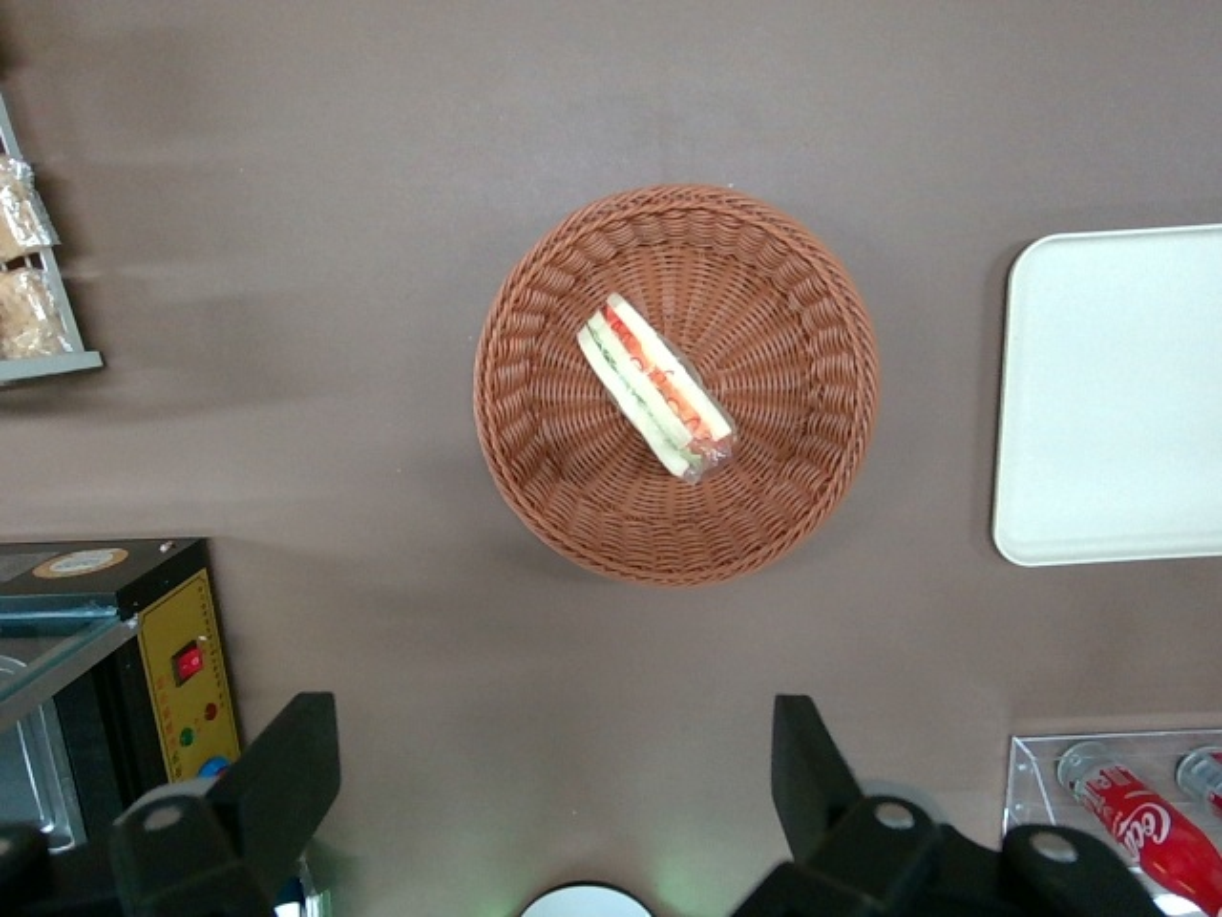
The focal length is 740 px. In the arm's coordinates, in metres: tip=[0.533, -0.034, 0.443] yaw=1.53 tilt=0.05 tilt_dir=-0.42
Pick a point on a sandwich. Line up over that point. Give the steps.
Sandwich: at (653, 388)
Going straight down, the gripper lands at: (608, 417)
Offset right in the picture ≈ 0.033 m
Offset up in the picture ≈ 0.031 m
Picture right, in the arm's axes = (cos(yaw), sin(yaw)) = (cos(1.53), sin(1.53)) = (0.041, 0.999)
Picture up, in the arm's axes = (-sin(yaw), cos(yaw)) = (-0.999, 0.041)
Move = offset right * picture right + offset up * picture up = 0.033 * (0.041, 0.999) + 0.031 * (-0.999, 0.041) = (-0.030, 0.034) m
Goal = tip + move = (0.533, -0.034) + (-0.030, 0.034) = (0.503, 0.000) m
Distance to move = sqrt((-0.030)^2 + 0.034^2) = 0.045 m
Already lined up (within 0.02 m)? 0.045 >= 0.02, so no
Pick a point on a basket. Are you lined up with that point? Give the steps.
Basket: at (556, 488)
Going straight down, the gripper lands at: (608, 417)
Offset right in the picture ≈ -0.042 m
Offset up in the picture ≈ -0.055 m
Picture right, in the arm's axes = (cos(yaw), sin(yaw)) = (cos(1.53), sin(1.53)) = (0.041, 0.999)
Picture up, in the arm's axes = (-sin(yaw), cos(yaw)) = (-0.999, 0.041)
Move = offset right * picture right + offset up * picture up = -0.042 * (0.041, 0.999) + (-0.055) * (-0.999, 0.041) = (0.053, -0.044) m
Goal = tip + move = (0.533, -0.034) + (0.053, -0.044) = (0.586, -0.078) m
Distance to move = sqrt(0.053^2 + (-0.044)^2) = 0.069 m
Lined up (within 0.02 m)? 0.069 >= 0.02, so no
